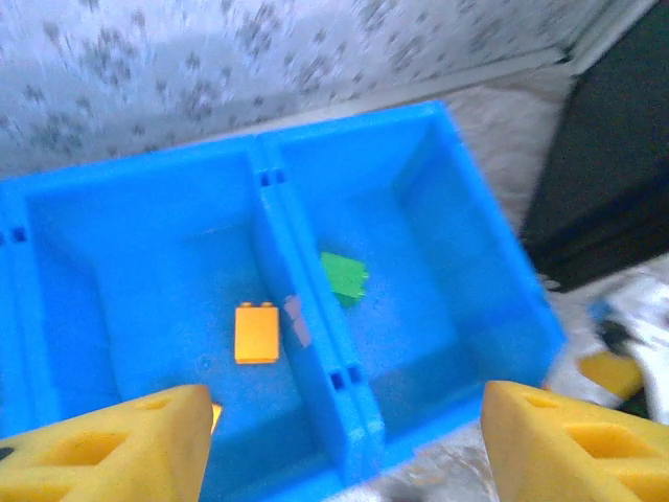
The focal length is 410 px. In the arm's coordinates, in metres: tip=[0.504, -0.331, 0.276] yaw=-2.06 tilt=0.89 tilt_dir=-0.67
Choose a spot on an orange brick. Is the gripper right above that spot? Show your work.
Orange brick: at (256, 332)
Spot straight below the gripper: (275, 427)
Offset right in the picture ≈ -0.021 m
Offset up in the picture ≈ 0.065 m
Picture right, in the arm's axes = (cos(yaw), sin(yaw)) = (cos(-2.06), sin(-2.06)) = (-0.470, -0.883)
Picture up, in the arm's axes = (-sin(yaw), cos(yaw)) = (0.883, -0.470)
Move = offset right × picture right + offset up × picture up = -0.021 × (-0.470, -0.883) + 0.065 × (0.883, -0.470) = (0.067, -0.012) m
New position = tip + move = (0.504, -0.331) + (0.067, -0.012) = (0.571, -0.343) m
Distance to move = √(0.067² + (-0.012)²) = 0.068 m
Lined up (within 0.02 m)? 0.068 ≥ 0.02, so no
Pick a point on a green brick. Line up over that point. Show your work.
Green brick: at (343, 277)
Spot straight below the gripper: (275, 427)
Offset right in the picture ≈ 0.046 m
Offset up in the picture ≈ 0.114 m
Picture right, in the arm's axes = (cos(yaw), sin(yaw)) = (cos(-2.06), sin(-2.06)) = (-0.470, -0.883)
Picture up, in the arm's axes = (-sin(yaw), cos(yaw)) = (0.883, -0.470)
Move = offset right × picture right + offset up × picture up = 0.046 × (-0.470, -0.883) + 0.114 × (0.883, -0.470) = (0.079, -0.094) m
New position = tip + move = (0.504, -0.331) + (0.079, -0.094) = (0.583, -0.425) m
Distance to move = √(0.079² + (-0.094)²) = 0.123 m
Already lined up (within 0.02 m)? 0.123 ≥ 0.02, so no
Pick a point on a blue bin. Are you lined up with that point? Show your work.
Blue bin: at (418, 251)
Spot straight below the gripper: (275, 427)
Offset right in the picture ≈ 0.125 m
Offset up in the picture ≈ 0.157 m
Picture right, in the arm's axes = (cos(yaw), sin(yaw)) = (cos(-2.06), sin(-2.06)) = (-0.470, -0.883)
Picture up, in the arm's axes = (-sin(yaw), cos(yaw)) = (0.883, -0.470)
Move = offset right × picture right + offset up × picture up = 0.125 × (-0.470, -0.883) + 0.157 × (0.883, -0.470) = (0.080, -0.184) m
New position = tip + move = (0.504, -0.331) + (0.080, -0.184) = (0.584, -0.515) m
Distance to move = √(0.080² + (-0.184)²) = 0.201 m
Lined up (within 0.02 m)? 0.201 ≥ 0.02, so no
